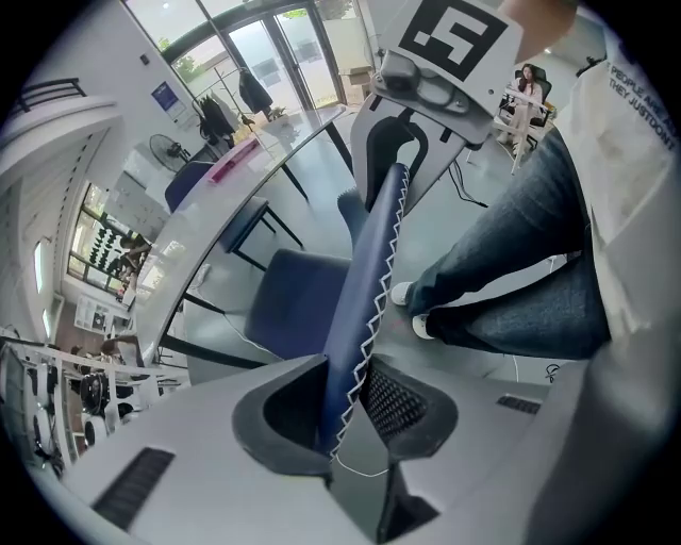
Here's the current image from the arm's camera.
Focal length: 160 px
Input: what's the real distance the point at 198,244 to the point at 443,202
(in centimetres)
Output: about 145.5 centimetres
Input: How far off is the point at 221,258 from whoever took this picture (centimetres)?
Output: about 148.0 centimetres
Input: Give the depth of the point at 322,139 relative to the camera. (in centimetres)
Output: about 193.3 centimetres
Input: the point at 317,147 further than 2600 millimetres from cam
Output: no
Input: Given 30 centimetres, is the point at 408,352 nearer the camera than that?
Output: no
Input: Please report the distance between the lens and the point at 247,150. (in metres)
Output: about 0.512 metres
